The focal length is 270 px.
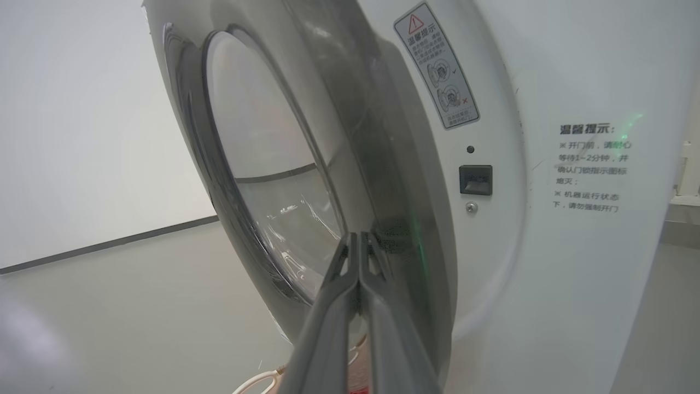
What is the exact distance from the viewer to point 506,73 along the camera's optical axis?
168 mm

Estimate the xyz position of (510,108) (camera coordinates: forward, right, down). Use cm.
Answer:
(17.3, 10.7, -7.2)

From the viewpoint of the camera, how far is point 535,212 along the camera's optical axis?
0.18 metres

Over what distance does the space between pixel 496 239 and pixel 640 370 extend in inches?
4.87

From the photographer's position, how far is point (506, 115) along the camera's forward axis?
0.580 feet

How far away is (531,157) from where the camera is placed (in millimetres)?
174

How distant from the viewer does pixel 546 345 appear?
20.9 cm

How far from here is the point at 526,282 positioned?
205 mm

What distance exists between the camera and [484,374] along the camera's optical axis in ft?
0.88

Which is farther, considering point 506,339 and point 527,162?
point 506,339

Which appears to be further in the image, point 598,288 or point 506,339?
point 506,339

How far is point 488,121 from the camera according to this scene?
0.607ft

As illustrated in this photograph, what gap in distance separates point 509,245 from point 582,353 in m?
0.09

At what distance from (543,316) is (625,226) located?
0.298 feet

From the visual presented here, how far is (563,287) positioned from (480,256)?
2.46 inches

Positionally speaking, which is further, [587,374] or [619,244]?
[587,374]

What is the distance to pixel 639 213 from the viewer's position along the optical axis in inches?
5.42

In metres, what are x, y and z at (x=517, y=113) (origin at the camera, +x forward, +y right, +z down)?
(0.171, 0.110, -0.068)

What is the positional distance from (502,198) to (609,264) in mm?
75

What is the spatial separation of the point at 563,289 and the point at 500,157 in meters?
0.10

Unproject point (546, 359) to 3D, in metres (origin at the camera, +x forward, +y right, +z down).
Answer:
(0.213, 0.163, 0.116)
